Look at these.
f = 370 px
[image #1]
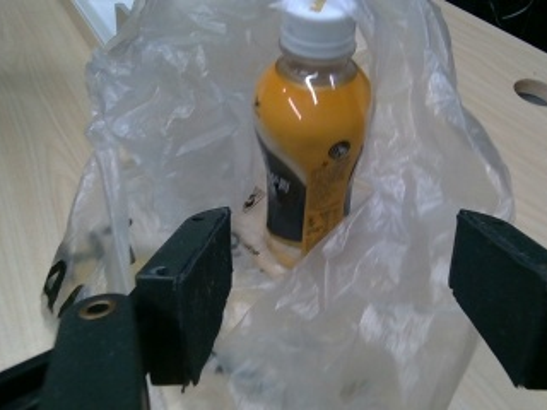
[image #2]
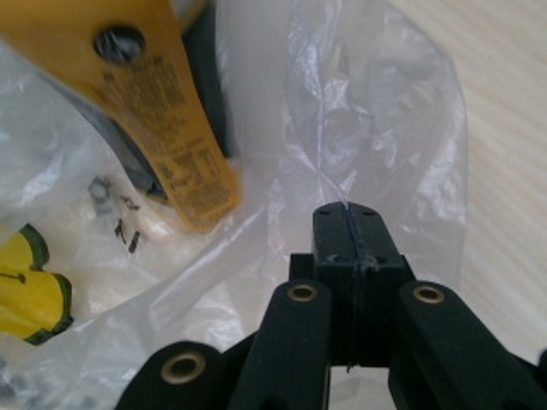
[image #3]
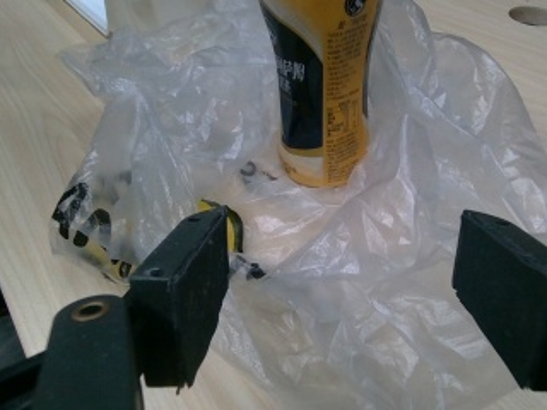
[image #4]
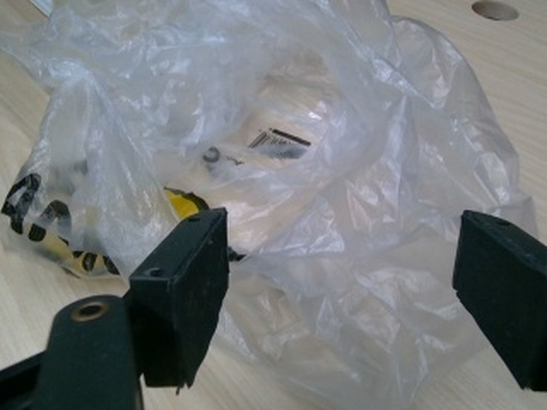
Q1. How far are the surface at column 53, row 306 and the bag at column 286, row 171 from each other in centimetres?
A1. 14.3

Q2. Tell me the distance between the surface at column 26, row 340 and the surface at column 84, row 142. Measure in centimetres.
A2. 9.8

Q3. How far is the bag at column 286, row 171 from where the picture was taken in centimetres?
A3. 23.3

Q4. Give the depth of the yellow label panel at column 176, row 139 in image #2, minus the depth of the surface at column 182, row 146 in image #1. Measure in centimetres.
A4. -10.8

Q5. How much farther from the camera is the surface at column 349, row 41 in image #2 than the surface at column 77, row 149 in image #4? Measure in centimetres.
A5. 3.2

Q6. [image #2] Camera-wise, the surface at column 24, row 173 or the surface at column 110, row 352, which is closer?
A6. surface at column 110, row 352

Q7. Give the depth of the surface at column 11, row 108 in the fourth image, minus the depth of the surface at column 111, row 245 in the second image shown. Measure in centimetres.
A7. 11.3

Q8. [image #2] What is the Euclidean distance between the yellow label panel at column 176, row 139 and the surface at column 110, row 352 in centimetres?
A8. 10.3

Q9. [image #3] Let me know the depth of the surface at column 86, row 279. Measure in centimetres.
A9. 21.5

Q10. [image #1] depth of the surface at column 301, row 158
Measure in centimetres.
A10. 16.9

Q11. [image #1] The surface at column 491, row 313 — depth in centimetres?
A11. 7.9

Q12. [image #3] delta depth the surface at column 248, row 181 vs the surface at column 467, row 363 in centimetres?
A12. 8.2

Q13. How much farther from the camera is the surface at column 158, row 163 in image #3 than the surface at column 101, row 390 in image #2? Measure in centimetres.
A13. 4.5

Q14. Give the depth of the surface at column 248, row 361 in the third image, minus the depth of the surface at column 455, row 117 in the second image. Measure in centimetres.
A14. -3.0

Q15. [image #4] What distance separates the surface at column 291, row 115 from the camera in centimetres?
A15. 27.3

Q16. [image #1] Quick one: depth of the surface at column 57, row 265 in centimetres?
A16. 20.9

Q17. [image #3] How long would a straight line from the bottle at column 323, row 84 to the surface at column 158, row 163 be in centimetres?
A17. 9.7

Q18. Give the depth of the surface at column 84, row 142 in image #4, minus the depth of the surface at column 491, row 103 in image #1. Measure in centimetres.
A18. -16.4

